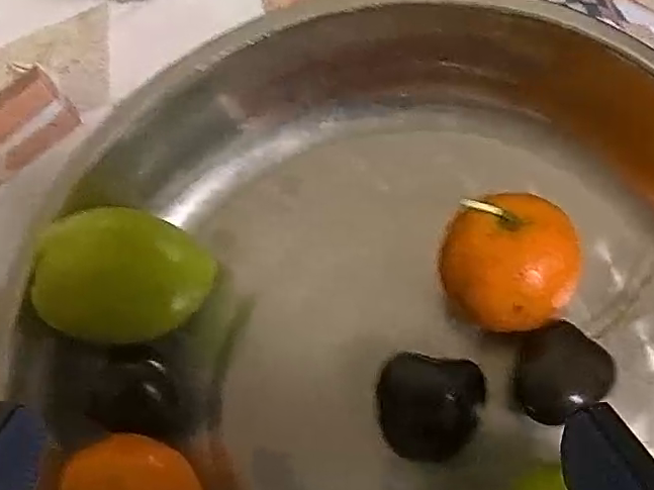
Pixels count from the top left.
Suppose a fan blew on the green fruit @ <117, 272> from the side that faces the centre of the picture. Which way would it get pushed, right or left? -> Left.
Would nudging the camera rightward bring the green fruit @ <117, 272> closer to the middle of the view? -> No.
